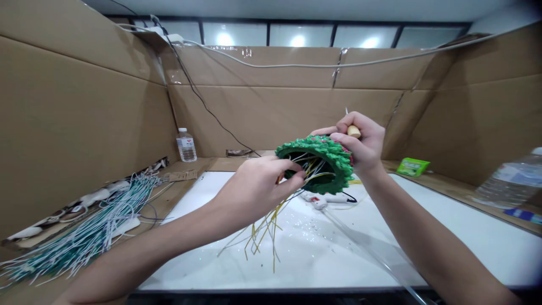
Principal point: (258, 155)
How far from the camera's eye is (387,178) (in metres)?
0.186

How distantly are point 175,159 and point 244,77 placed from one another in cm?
57.8

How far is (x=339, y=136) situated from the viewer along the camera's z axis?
0.166 metres

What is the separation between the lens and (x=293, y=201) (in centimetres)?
38.3

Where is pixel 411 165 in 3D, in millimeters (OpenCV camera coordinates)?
(618, 55, 539)

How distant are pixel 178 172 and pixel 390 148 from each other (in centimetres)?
102.5

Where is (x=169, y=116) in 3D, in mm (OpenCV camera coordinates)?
(-406, -234, 603)

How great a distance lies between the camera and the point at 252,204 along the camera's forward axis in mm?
120

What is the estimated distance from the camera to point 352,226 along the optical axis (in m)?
0.300

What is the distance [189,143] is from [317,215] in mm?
613

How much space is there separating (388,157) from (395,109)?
1.045 feet

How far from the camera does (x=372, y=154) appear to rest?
155 millimetres

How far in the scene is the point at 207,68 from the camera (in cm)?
53.6

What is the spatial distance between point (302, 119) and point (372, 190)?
1.659 ft

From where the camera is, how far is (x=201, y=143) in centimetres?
69.2

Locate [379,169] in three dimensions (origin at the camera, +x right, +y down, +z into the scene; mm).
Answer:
(168, 25, 185)

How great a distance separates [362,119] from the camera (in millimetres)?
165
